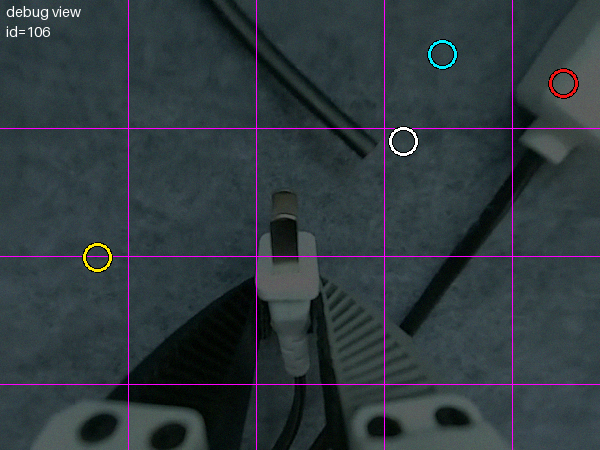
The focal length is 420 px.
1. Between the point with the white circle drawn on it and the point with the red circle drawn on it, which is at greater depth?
point with the white circle drawn on it
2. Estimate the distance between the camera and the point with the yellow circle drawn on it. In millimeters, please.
127
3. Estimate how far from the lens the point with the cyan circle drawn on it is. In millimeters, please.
109
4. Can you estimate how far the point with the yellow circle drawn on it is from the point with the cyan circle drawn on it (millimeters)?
112
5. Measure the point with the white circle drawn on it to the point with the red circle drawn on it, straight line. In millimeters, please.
39
